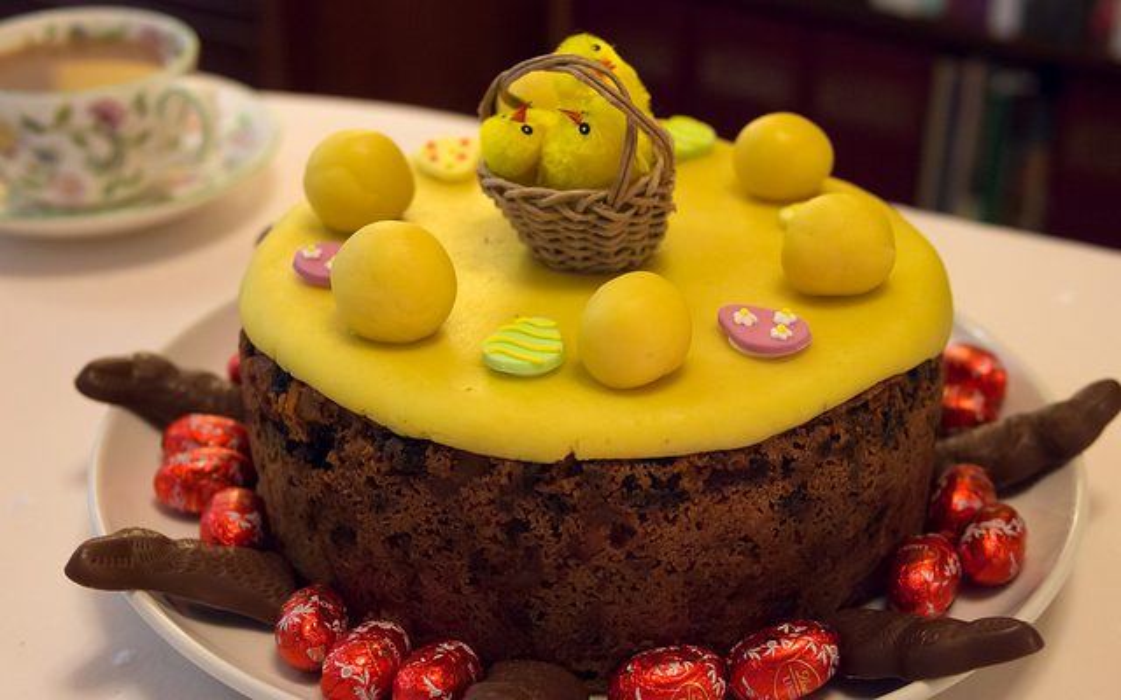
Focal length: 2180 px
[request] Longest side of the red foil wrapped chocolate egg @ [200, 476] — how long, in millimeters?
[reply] 29 mm
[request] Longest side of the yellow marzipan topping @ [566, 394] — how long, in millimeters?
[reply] 195 mm
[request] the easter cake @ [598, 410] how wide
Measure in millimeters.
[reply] 190 mm
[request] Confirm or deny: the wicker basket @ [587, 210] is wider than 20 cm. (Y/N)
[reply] N
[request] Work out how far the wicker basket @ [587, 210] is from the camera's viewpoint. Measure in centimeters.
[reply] 61.5 cm
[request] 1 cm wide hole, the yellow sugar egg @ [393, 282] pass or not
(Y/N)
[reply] N
